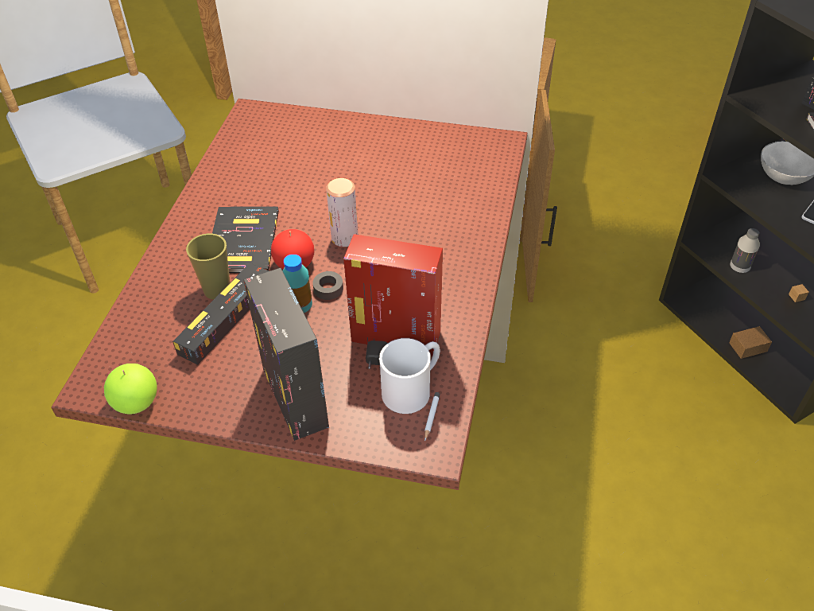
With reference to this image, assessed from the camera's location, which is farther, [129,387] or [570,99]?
[570,99]

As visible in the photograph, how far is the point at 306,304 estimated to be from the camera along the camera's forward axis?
1.514 metres

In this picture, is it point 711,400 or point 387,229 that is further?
point 711,400

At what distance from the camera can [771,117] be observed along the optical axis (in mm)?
2017

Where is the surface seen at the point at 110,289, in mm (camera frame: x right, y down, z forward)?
(-949, -50, 2705)

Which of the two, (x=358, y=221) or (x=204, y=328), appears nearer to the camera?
(x=204, y=328)

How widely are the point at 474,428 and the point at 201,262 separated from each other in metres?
1.105

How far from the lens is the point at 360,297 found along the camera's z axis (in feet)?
4.547

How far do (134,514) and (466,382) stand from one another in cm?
117.0

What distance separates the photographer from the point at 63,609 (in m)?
0.969

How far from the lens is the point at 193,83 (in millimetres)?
3499

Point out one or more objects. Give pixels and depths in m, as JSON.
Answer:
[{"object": "pen", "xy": [432, 414], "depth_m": 1.361}, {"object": "can", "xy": [342, 211], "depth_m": 1.565}]

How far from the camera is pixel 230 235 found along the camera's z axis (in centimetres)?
164.7

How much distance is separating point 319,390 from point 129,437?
1.245 metres

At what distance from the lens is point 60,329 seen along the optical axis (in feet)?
8.509

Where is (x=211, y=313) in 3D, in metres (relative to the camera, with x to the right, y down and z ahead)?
(-0.341, 0.015, 1.475)

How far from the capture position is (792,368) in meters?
2.442

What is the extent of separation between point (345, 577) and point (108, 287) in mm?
1270
